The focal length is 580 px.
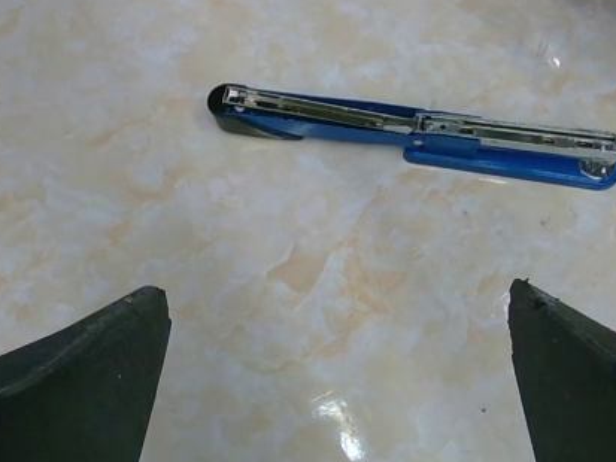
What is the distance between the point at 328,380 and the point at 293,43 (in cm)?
24.9

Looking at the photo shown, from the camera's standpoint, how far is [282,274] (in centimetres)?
38.3

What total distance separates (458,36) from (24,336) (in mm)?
371

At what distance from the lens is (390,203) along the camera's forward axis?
1.306 feet

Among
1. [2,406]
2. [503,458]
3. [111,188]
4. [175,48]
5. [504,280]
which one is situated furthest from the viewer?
[175,48]

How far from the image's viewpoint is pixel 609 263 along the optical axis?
0.382 m

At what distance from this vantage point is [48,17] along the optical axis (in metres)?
0.452

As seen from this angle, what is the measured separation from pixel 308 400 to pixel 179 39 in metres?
0.281

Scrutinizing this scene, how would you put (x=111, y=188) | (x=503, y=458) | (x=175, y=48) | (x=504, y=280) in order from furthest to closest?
(x=175, y=48) → (x=111, y=188) → (x=504, y=280) → (x=503, y=458)

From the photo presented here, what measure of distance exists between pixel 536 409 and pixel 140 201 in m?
0.326

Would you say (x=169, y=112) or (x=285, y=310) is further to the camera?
(x=169, y=112)

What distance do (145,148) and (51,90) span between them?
88 millimetres

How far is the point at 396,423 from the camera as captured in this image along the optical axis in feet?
1.152

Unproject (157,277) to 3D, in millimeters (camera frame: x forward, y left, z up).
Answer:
(383, 98, -31)

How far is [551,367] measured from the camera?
0.375ft

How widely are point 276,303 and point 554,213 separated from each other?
199 millimetres

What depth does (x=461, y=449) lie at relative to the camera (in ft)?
1.134

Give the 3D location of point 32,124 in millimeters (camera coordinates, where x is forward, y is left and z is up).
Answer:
(421, 197, 76)

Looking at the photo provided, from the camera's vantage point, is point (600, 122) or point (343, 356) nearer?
point (343, 356)

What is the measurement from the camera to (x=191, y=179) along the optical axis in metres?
0.405

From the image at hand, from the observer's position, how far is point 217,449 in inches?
13.72

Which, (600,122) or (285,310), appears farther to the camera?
(600,122)

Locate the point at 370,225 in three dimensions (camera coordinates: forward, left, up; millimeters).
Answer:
(393, -42, 4)
